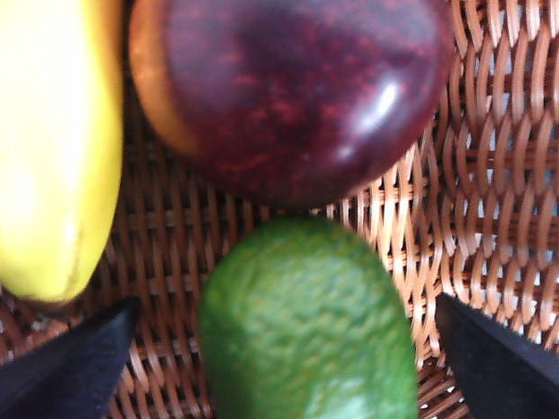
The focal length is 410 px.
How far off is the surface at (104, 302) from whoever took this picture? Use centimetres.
13.1 cm, roughly.

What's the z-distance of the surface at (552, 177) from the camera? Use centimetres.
It's about 10.6 cm away.

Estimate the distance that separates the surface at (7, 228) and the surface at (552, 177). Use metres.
0.132 m

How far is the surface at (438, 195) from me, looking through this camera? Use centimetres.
That's 13.9 cm.

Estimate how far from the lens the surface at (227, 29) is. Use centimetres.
Depth: 6.8 cm.

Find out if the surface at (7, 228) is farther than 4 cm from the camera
Yes

